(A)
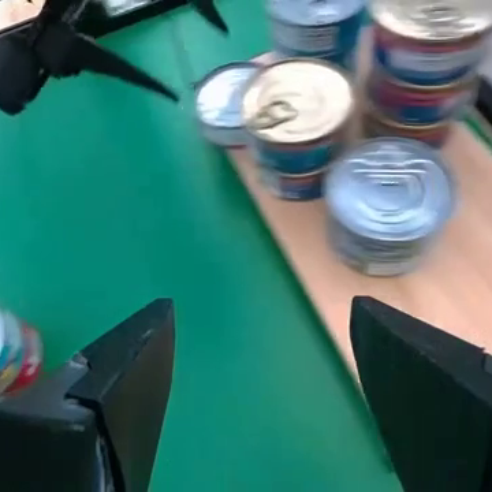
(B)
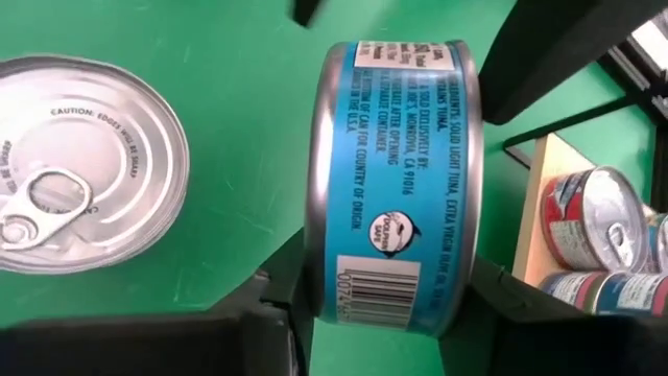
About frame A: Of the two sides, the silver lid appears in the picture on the right.
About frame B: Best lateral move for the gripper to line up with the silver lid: left.
